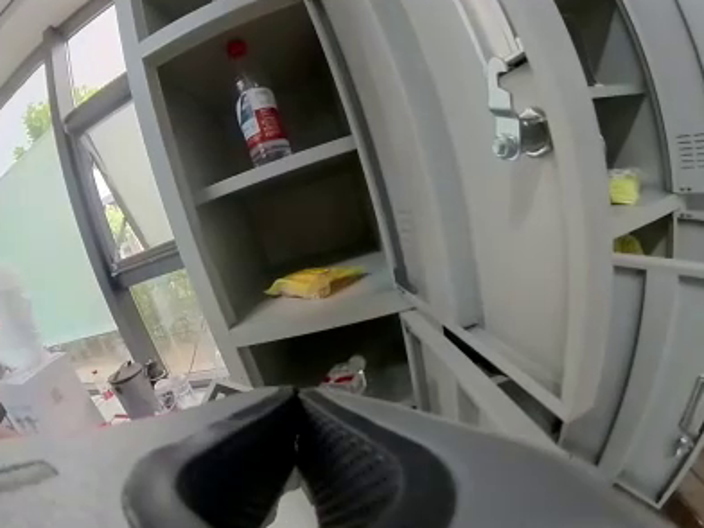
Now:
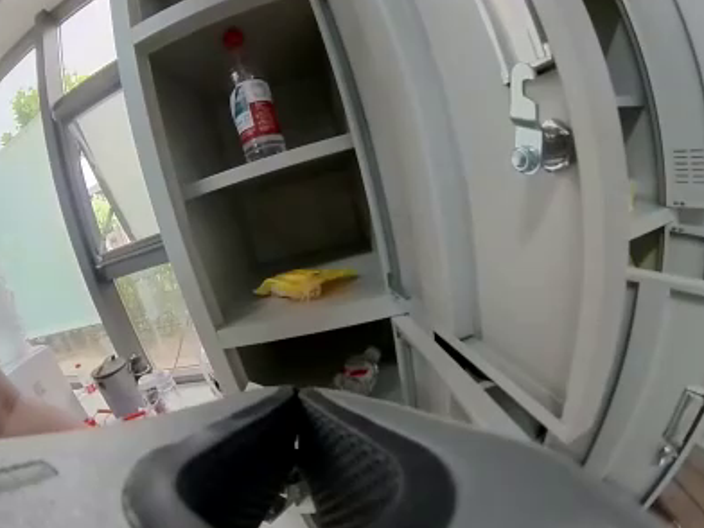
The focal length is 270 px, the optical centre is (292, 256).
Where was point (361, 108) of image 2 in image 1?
[361, 110]
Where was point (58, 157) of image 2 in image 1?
[71, 168]
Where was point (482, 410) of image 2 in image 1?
[493, 402]
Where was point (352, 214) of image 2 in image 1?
[359, 213]
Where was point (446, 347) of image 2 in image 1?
[455, 340]
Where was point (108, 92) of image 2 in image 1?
[118, 104]
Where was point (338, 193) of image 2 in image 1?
[344, 193]
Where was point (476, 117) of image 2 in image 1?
[465, 112]
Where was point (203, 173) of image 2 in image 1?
[212, 179]
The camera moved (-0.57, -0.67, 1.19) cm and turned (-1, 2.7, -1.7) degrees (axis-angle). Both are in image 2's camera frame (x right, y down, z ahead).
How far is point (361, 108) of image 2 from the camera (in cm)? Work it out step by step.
In image 1: (361, 110)
Lens distortion: too large to triangulate
Depth by eye ≈ 28.5 cm
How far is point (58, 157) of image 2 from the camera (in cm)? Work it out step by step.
In image 1: (71, 168)
Lens distortion: too large to triangulate
Depth by eye ≈ 106.2 cm
